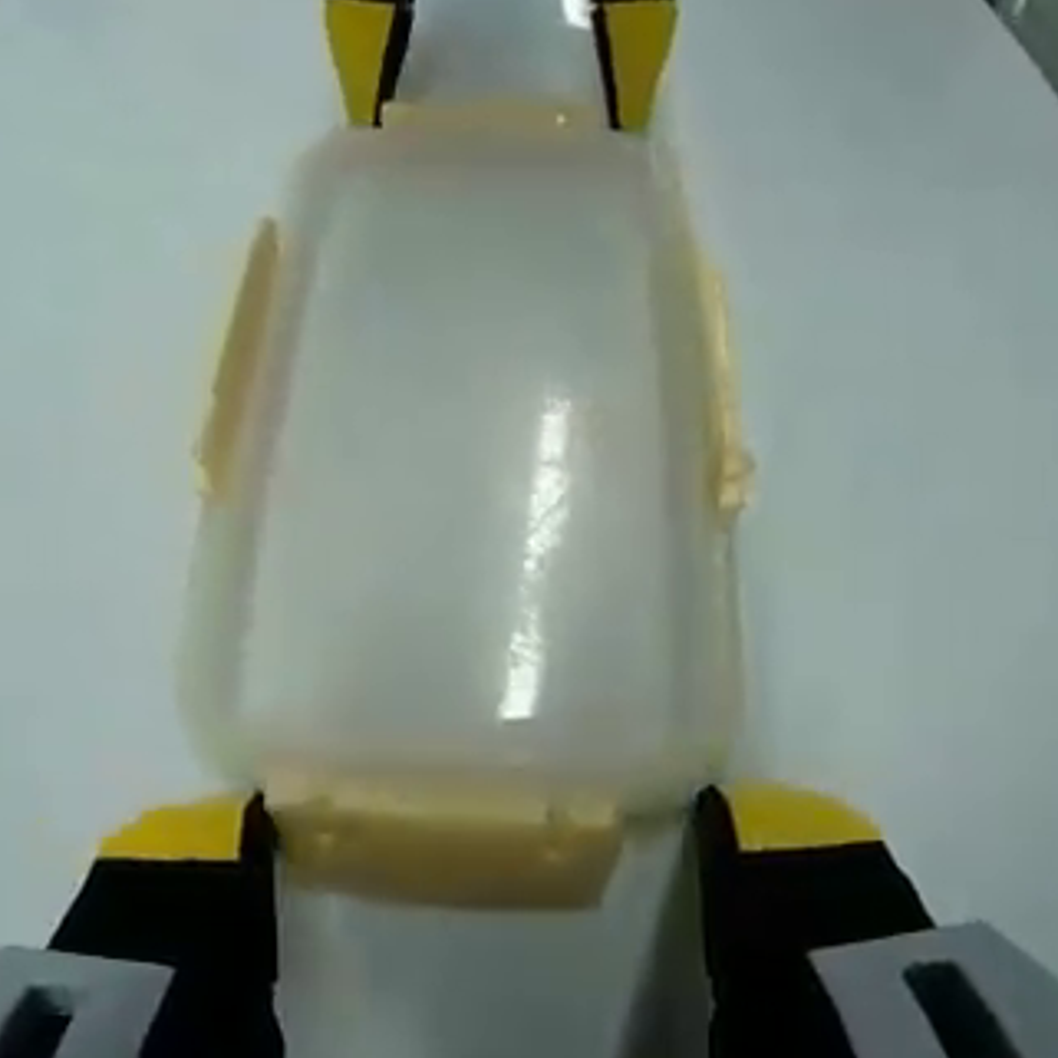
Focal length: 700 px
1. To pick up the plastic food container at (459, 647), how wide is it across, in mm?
About 116 mm, judging by the image.
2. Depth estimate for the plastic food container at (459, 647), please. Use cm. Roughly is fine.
Approximately 13 cm.
